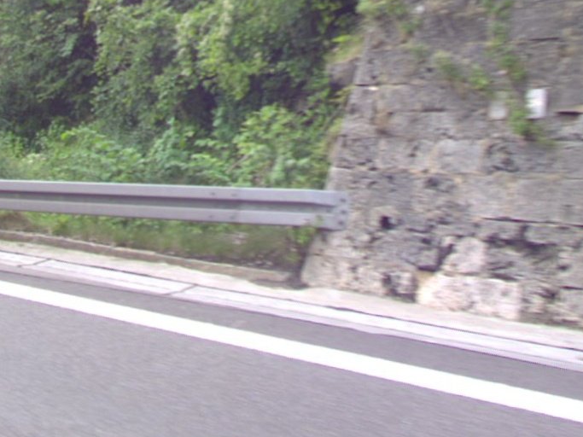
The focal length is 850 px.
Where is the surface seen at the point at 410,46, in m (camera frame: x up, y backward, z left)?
(1.37, -6.97, -0.96)

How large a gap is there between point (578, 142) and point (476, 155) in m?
0.72

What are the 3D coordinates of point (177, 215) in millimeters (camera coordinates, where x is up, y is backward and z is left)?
(33, -7647, 1037)

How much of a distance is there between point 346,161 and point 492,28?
5.07 ft

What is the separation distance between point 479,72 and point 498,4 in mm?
524

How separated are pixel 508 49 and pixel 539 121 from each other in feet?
2.10

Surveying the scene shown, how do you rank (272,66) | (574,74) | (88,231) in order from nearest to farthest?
(574,74) → (88,231) → (272,66)

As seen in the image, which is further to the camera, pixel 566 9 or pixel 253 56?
pixel 253 56

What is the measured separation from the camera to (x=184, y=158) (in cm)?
1032

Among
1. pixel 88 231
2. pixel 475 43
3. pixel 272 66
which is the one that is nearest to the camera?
pixel 475 43

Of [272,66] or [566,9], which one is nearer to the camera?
[566,9]

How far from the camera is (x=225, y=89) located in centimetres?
1076

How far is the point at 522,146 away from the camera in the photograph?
20.7ft

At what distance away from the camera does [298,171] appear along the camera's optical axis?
27.0ft

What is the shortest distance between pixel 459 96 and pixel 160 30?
5746 millimetres

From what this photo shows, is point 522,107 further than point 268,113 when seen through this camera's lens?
No

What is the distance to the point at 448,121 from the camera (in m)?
6.63

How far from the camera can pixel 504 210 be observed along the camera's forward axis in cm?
625

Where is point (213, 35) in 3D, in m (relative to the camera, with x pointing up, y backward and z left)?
(2.23, -10.49, 0.98)

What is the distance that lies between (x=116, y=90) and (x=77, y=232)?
549 cm

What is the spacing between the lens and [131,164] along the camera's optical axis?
1094cm

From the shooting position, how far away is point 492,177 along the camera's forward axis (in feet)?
21.0

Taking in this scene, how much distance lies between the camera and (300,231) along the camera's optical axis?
7.52m
